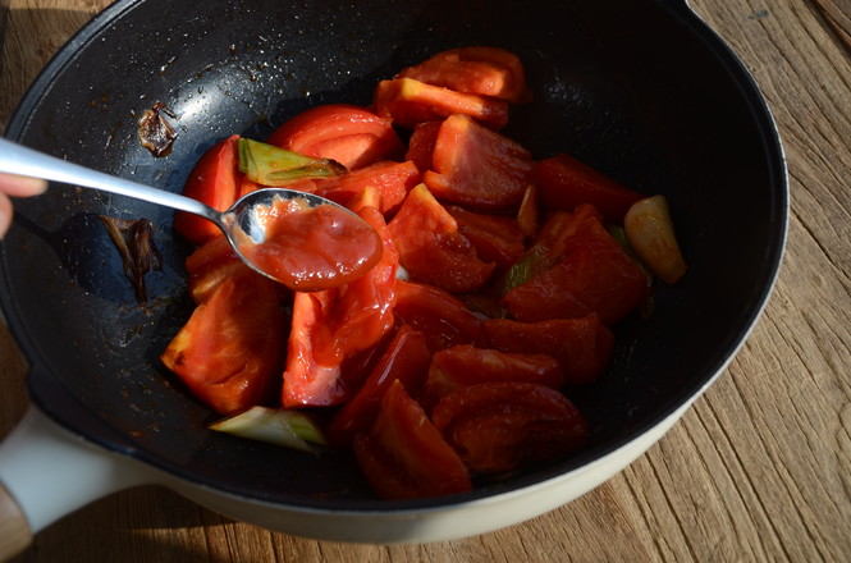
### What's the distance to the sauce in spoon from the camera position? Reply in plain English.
That's 0.456 metres.

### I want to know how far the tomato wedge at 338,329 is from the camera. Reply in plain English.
Somewhere near 0.449 metres.

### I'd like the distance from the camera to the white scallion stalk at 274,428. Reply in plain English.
Roughly 0.429 metres.

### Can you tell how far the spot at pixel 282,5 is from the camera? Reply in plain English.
I'd estimate 0.514 metres.

